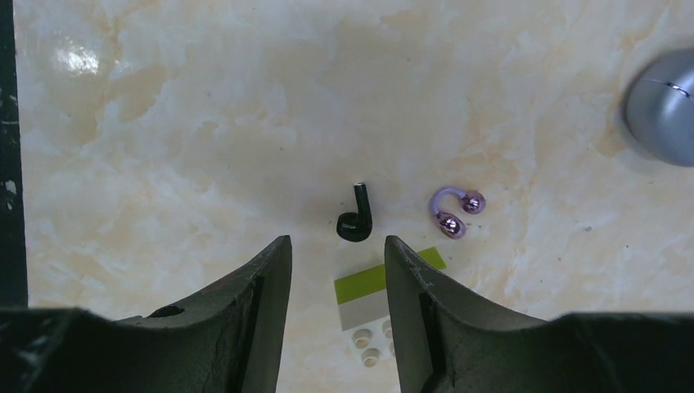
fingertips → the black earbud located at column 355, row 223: 1.6 in.
